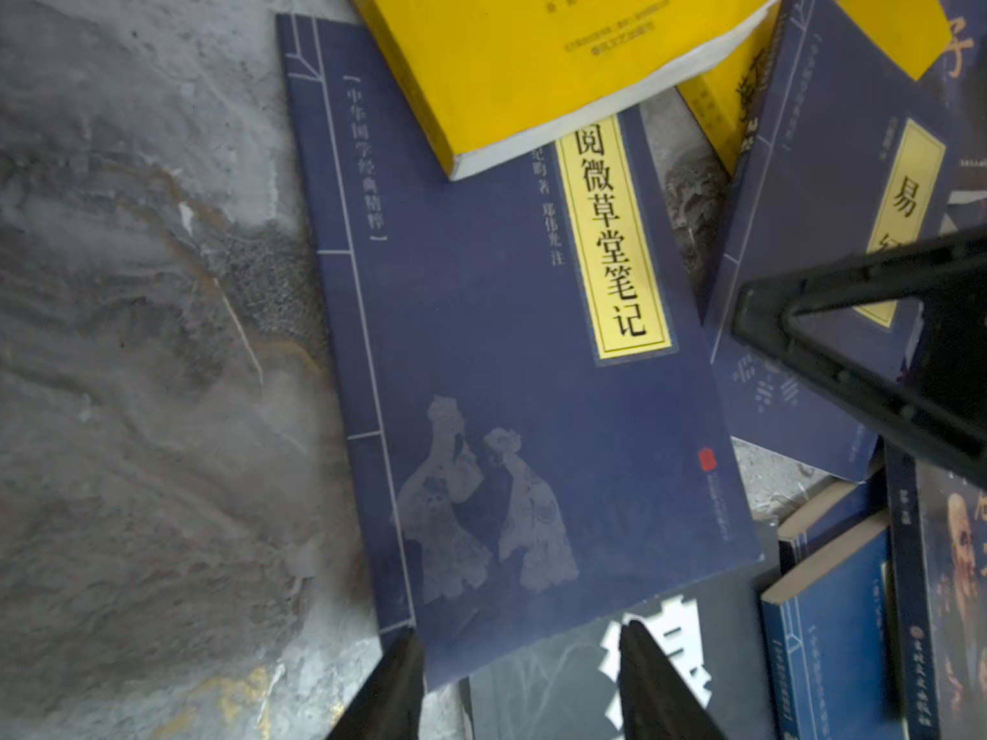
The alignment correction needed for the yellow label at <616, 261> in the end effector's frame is 36 millimetres to the right and 56 millimetres up.
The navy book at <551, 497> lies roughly 51 millimetres from the fingertips.
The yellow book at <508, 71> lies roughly 154 millimetres from the fingertips.
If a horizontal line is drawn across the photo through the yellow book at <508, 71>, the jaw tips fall below it.
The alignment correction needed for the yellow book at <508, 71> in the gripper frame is 4 millimetres to the left and 112 millimetres up.
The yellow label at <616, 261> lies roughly 124 millimetres from the fingertips.
